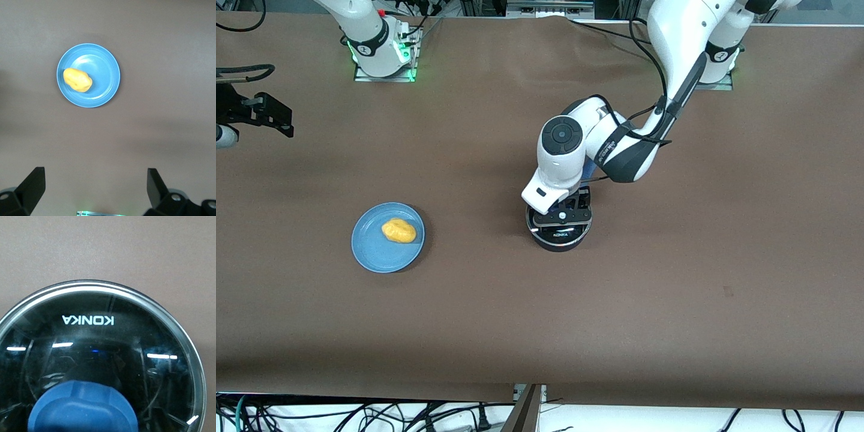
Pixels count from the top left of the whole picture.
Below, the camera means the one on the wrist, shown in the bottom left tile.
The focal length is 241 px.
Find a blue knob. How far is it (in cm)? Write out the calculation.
Position in the image: (82, 419)
Edge pixels: (27, 425), (138, 425)
Apparent size = 138 - 27 = 111 px
Actual size ~ 6.2 cm
Distance = focal length * actual size / apparent size = 241 * 6.2 / 111 = 13.5 cm
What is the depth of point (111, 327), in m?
0.170
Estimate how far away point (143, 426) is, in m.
0.169
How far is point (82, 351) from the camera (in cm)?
17.0
